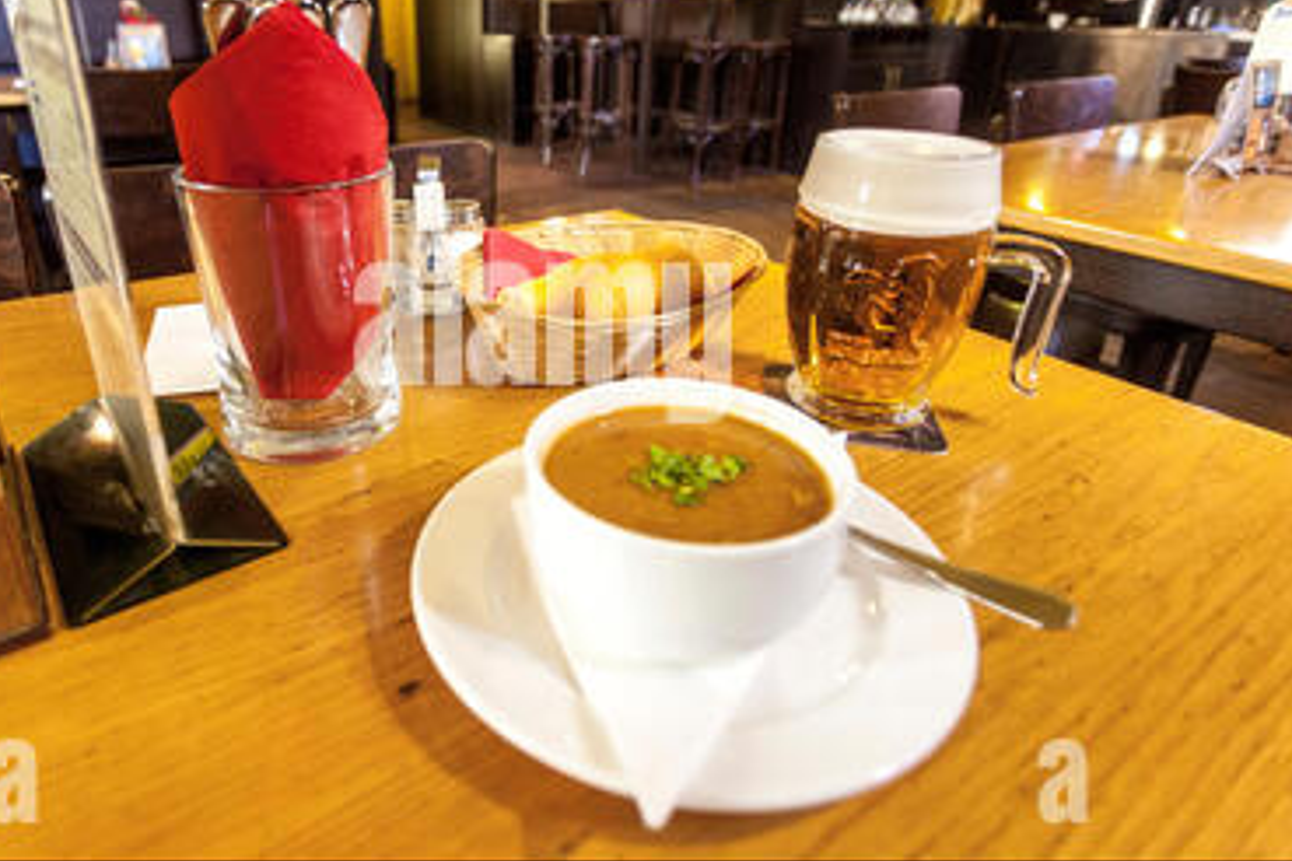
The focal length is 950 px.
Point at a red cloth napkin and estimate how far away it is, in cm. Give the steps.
Position in the image: (299, 225)
Opposite edges: (267, 15), (313, 397)
Size in pixels = sqrt((313 - 267)^2 + (397 - 15)^2) = 385 px
Actual size ≈ 16.5 cm
Distance = focal length * actual size / size in pixels = 950 * 16.5 / 385 = 40.7 cm
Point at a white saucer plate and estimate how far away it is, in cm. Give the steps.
Position in the image: (793, 708)
Opposite edges: (414, 610), (968, 701)
Size in pixels = sqrt((968 - 414)^2 + (701 - 610)^2) = 561 px
Actual size ≈ 17.8 cm
Distance = focal length * actual size / size in pixels = 950 * 17.8 / 561 = 30.1 cm
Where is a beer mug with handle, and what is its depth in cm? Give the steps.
Position in the image: (901, 271)
Opposite edges: (856, 428), (943, 134)
Size in pixels = sqrt((943 - 856)^2 + (428 - 134)^2) = 307 px
Actual size ≈ 15.4 cm
Distance = focal length * actual size / size in pixels = 950 * 15.4 / 307 = 47.7 cm
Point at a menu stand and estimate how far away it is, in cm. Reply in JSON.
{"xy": [127, 439], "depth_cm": 38.5}
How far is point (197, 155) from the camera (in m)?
0.406
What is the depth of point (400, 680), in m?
0.329
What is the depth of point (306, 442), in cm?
46.1
